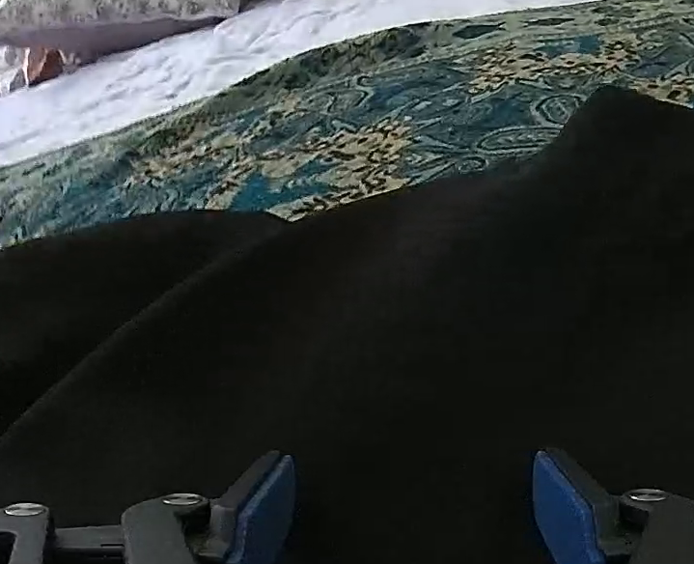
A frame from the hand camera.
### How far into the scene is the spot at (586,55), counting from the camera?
around 15.9 inches

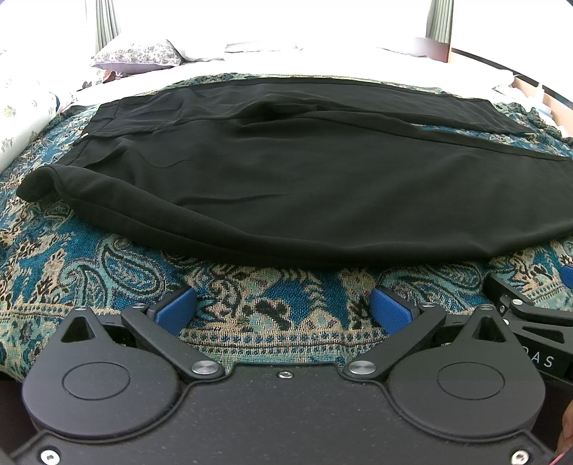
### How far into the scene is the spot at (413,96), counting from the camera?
around 17.7 inches

